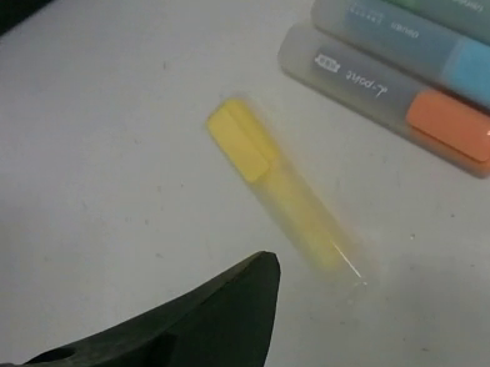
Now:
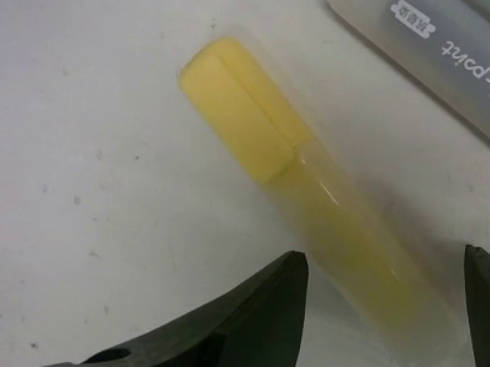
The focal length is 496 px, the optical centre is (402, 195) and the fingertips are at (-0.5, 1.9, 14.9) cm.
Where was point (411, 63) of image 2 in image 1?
[332, 88]
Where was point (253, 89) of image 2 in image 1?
[244, 126]
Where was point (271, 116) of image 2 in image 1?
[255, 142]
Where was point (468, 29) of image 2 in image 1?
[358, 62]
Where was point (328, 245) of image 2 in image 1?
[292, 223]
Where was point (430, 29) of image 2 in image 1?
[337, 66]
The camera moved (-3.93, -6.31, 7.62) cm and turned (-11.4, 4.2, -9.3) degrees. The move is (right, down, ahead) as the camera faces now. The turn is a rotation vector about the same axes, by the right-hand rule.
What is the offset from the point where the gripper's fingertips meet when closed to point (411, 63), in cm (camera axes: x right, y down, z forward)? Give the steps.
Same point in image 1: (332, 88)
Lens distortion: small
Corrected for the turn = (332, 88) rotated by (11.4, -4.2, 9.3) degrees = (317, -37)
Disparity in y = -37 - 63 = -100 px
Pixels from centre = -37 - 195 = -232 px
Depth = (focal length * move down - pixels from centre * move ahead) / disparity = (496 * (-6.31) - (-232) * 7.62) / (-100) = (-3129.76 - (-1767.84)) / (-100) = -1361.92 / (-100) = 13.6 cm
Right of the camera = (x - centre x) * depth / focal length = (411 - 402) * 13.6 / 496 = 0.2 cm
Down from the camera = (y - centre y) * depth / focal length = (63 - 195) * 13.6 / 496 = -3.6 cm
From the fingertips = (right, down, depth) - fingertips = (0.2, -3.6, 13.6) - (-0.5, 1.9, 14.9) = (0.7, -5.5, -1.3) cm
If I closed now, would that point be between the fingertips? no
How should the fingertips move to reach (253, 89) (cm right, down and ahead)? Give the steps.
Same point in image 1: (244, 126)
Lens distortion: small
Corrected for the turn = (244, 126) rotated by (11.4, -4.2, 9.3) degrees = (216, -12)
Disparity in y = -12 - 89 = -101 px
Pixels from centre = -12 - 195 = -207 px
Depth = (focal length * move down - pixels from centre * move ahead) / disparity = (496 * (-6.31) - (-207) * 7.62) / (-101) = (-3129.76 - (-1577.34)) / (-101) = -1552.42 / (-101) = 15.4 cm
Right of the camera = (x - centre x) * depth / focal length = (253 - 402) * 15.4 / 496 = -4.6 cm
Down from the camera = (y - centre y) * depth / focal length = (89 - 195) * 15.4 / 496 = -3.3 cm
From the fingertips = (right, down, depth) - fingertips = (-4.6, -3.3, 15.4) - (-0.5, 1.9, 14.9) = (-4.1, -5.2, 0.5) cm
If I closed now, would that point be between the fingertips? no
